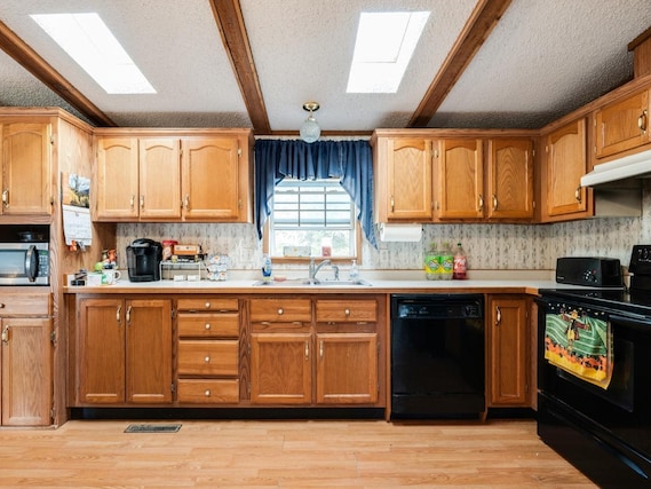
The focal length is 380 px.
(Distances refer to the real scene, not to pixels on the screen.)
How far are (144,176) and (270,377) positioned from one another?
1799mm

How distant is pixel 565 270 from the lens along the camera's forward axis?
9.26 feet

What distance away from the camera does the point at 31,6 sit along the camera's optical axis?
1.79 m

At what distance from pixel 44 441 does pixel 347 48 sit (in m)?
2.99

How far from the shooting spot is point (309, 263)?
3.30m

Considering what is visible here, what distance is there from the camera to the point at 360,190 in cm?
328

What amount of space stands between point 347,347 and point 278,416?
2.29ft

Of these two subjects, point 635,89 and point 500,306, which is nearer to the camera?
point 635,89

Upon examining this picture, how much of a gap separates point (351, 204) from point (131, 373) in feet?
7.07

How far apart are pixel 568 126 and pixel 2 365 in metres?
4.15

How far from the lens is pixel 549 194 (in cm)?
290

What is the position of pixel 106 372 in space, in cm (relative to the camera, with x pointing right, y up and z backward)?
(-152, -89, -263)

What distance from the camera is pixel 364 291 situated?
2660 mm

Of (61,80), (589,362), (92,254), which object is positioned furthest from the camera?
(92,254)

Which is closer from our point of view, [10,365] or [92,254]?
[10,365]

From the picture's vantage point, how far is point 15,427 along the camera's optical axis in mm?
2486

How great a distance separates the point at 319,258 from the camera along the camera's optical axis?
333cm

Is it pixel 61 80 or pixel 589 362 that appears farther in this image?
pixel 61 80

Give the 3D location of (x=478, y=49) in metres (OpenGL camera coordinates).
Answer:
(0.85, 1.07, -2.13)

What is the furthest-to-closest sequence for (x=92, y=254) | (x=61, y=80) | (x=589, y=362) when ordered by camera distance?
1. (x=92, y=254)
2. (x=61, y=80)
3. (x=589, y=362)

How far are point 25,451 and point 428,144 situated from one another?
11.0ft

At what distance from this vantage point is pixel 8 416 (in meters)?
2.48

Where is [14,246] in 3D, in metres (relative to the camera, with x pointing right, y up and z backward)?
(-2.11, -0.02, -2.56)
